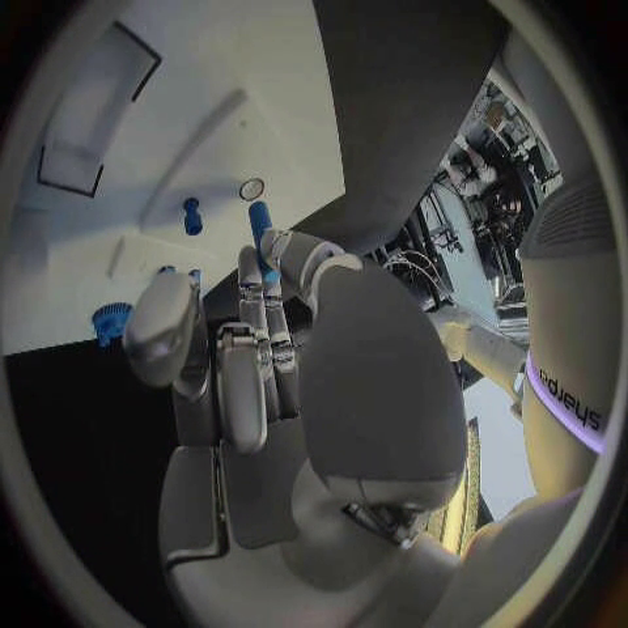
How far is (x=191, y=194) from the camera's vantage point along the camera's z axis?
0.333ft

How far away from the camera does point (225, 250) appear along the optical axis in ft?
0.644

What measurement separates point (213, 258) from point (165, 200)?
105 mm

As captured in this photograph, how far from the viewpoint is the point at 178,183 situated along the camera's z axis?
0.290 ft

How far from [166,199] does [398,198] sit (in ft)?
1.185

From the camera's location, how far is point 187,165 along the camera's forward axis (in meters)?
0.083

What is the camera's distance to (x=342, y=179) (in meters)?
0.187

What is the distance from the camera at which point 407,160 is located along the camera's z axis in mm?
190

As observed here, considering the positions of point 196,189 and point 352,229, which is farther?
point 352,229

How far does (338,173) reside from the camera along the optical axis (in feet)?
0.565

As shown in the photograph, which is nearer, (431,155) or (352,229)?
(431,155)

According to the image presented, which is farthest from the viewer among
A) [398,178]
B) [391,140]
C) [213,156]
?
[398,178]

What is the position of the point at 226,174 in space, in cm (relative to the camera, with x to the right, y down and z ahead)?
(-6.1, -8.2, 10.7)

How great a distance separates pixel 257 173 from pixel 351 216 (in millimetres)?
207

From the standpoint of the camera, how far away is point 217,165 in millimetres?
97

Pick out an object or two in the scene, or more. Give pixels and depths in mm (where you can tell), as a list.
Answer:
- board (261, 79)
- short blue peg (192, 216): 104 mm

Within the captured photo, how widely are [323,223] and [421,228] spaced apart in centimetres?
47.1

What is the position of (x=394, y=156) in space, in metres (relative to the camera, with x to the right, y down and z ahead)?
(0.107, -0.159, 0.176)
